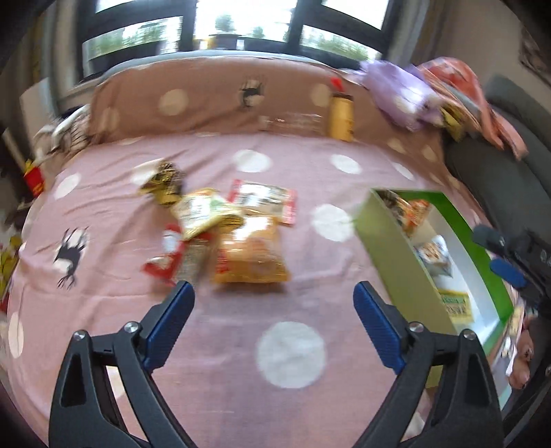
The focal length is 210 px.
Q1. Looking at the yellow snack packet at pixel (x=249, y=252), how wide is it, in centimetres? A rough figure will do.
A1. Close to 7 centimeters.

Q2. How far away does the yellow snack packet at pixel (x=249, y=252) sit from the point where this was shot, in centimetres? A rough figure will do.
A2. Somewhere near 21 centimeters.

